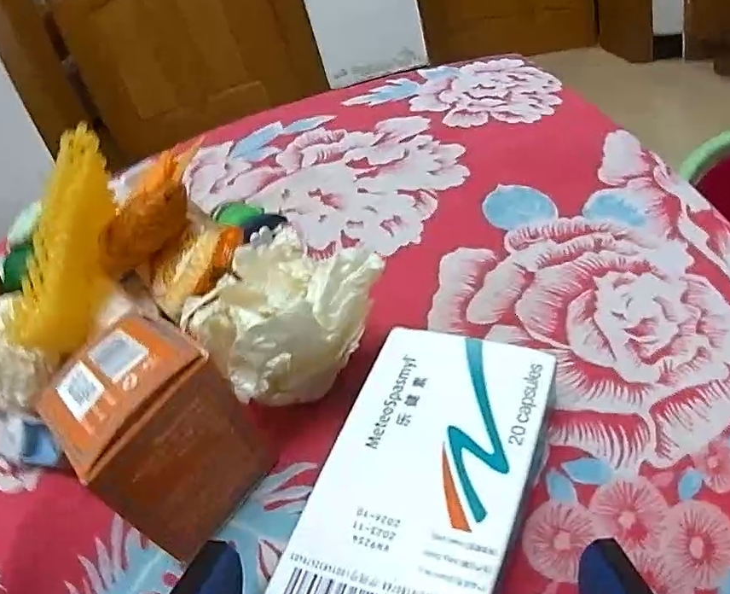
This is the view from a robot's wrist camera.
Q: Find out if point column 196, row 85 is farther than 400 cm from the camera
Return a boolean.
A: False
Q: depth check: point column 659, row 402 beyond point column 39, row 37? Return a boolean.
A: False
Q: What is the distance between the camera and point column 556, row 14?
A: Approximately 193.6 cm
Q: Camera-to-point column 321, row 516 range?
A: Approximately 11.5 cm
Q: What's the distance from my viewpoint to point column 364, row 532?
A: Approximately 10.9 cm
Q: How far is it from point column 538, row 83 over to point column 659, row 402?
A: Approximately 27.6 cm
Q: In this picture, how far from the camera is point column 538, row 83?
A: Approximately 33.7 cm
